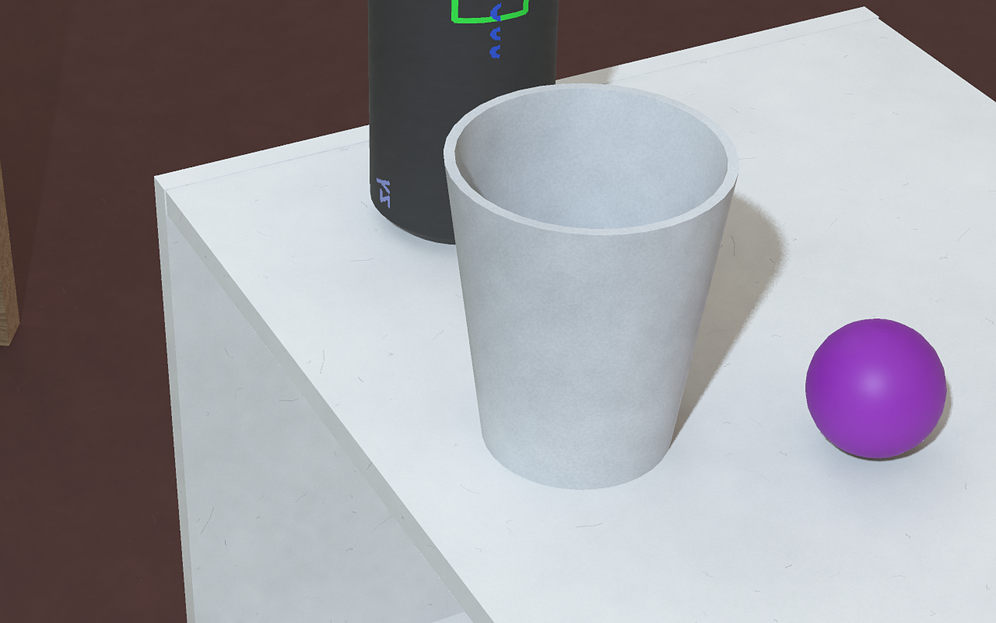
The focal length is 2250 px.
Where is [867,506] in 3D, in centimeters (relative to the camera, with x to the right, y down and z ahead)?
(10.3, 5.5, 63.0)

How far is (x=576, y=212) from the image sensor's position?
0.651 metres

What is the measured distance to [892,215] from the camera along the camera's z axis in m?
0.757

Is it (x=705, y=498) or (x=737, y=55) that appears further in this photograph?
(x=737, y=55)

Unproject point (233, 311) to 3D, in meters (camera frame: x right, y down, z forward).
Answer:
(-0.094, 0.000, 0.800)

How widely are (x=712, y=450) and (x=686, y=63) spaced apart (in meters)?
0.233

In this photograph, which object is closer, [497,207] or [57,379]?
[497,207]

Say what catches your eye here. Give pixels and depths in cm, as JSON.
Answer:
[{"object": "ball", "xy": [875, 388], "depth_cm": 62.3}]

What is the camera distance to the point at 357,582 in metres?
0.902

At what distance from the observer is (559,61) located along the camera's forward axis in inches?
148.39

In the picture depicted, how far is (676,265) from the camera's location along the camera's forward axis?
58.7 cm

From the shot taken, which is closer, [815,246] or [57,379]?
[815,246]

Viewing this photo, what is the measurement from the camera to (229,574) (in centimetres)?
86.6

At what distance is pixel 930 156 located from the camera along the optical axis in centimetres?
78.9

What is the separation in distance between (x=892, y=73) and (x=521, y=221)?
306mm

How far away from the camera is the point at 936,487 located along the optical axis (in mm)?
638

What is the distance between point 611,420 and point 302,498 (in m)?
0.272

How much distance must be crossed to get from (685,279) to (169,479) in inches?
90.72
